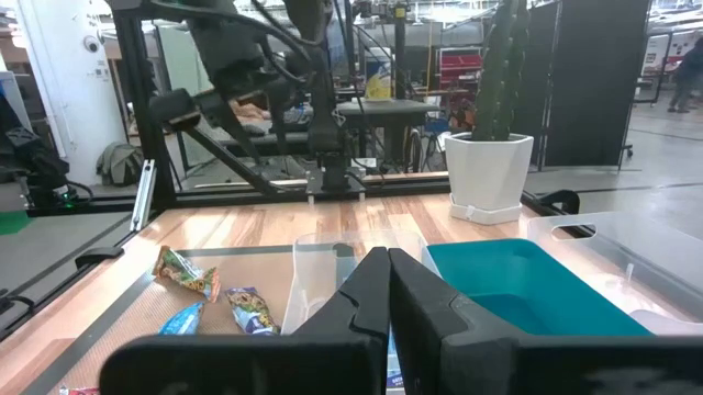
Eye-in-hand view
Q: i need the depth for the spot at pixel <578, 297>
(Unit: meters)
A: About 0.326 m.
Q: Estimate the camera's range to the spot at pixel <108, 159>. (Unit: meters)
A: I'd say 3.482 m.
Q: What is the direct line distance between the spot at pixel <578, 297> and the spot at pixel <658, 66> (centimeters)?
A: Best guess: 488.7 cm.
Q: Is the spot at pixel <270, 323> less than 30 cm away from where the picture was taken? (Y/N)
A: N
